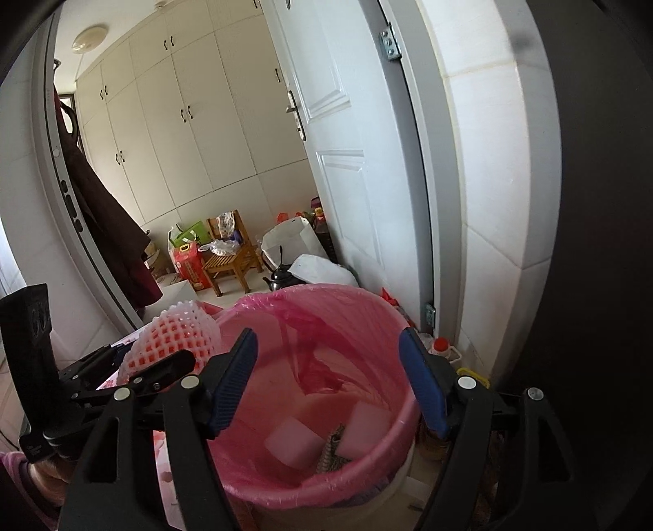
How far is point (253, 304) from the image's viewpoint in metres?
0.29

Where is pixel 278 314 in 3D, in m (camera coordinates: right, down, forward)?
(-0.063, 0.055, 0.305)

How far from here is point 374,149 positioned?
2.060 ft

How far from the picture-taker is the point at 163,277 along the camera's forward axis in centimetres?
214.8

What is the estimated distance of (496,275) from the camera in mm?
389

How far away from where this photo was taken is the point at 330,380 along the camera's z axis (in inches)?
14.91

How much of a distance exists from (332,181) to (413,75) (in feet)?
2.58

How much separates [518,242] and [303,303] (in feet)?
1.09

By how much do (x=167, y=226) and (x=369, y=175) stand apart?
2.09 m

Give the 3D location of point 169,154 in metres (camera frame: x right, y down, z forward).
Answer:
(-1.381, -0.999, 1.691)

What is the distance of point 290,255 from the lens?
1480 mm

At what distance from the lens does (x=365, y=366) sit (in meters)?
0.33

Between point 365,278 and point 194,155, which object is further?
point 194,155

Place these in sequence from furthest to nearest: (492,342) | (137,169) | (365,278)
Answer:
(137,169), (365,278), (492,342)

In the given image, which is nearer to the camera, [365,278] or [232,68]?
[365,278]

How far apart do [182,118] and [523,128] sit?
2.27 meters

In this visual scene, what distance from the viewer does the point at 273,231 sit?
158.7cm
